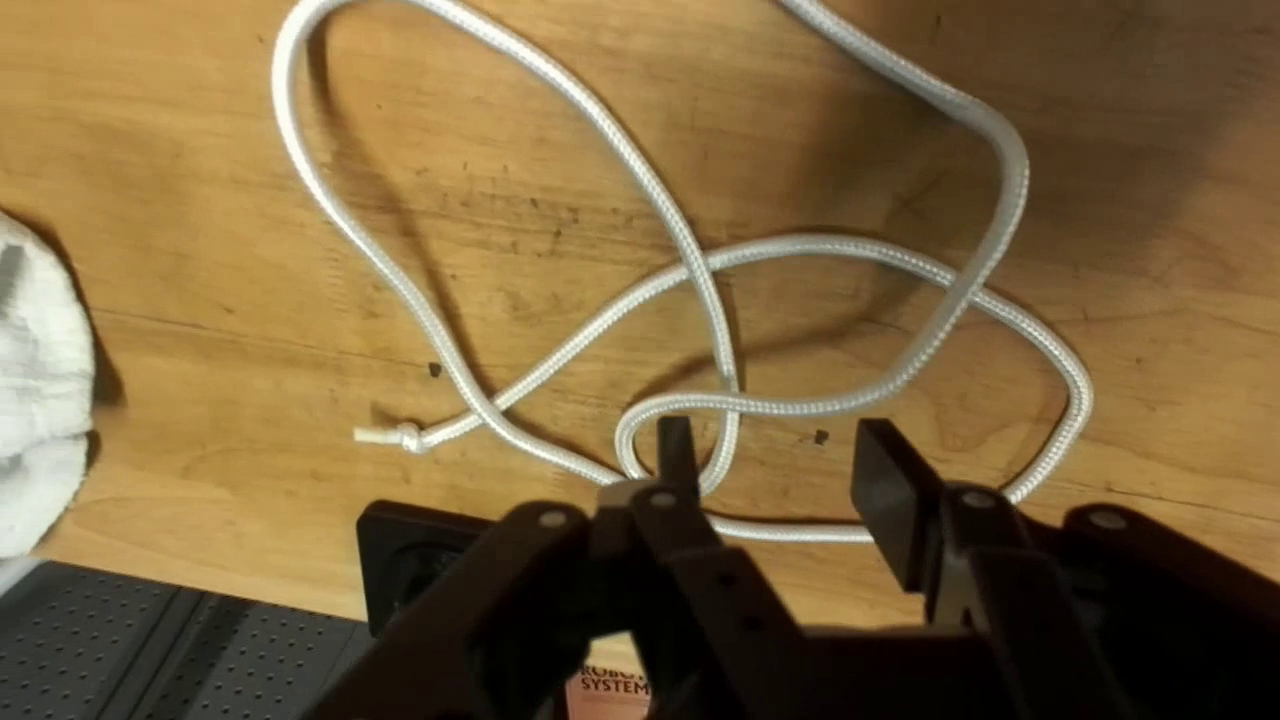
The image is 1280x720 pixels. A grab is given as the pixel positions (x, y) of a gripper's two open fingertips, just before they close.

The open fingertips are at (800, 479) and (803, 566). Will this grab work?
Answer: Yes

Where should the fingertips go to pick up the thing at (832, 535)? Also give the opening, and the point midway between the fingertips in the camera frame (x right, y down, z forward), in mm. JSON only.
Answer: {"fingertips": [[798, 497], [805, 551]], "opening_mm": 27, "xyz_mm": [60, 60, 275]}

